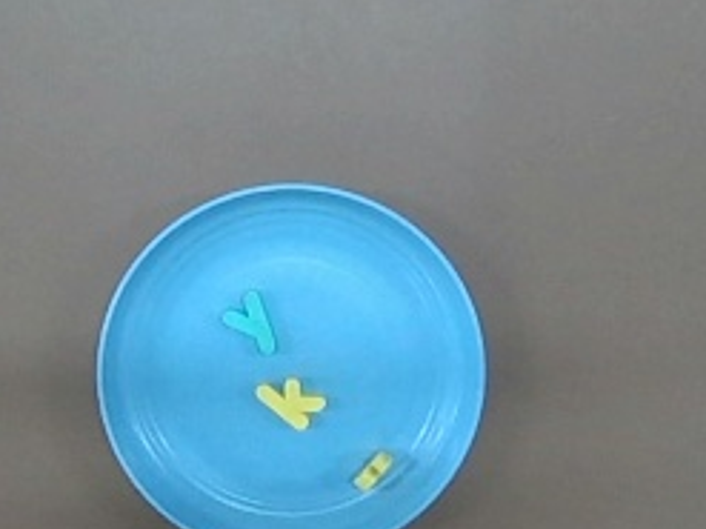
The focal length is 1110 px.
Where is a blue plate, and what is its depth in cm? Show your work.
Location: (292, 361)
Edge pixels: (98, 371), (484, 371)
Apparent size = 484 - 98 = 386 px
True size: about 19.7 cm
Distance = focal length * true size / apparent size = 1110 * 19.7 / 386 = 56.7 cm
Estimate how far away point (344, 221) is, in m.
0.563
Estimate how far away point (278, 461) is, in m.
0.592
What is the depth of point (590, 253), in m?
0.581
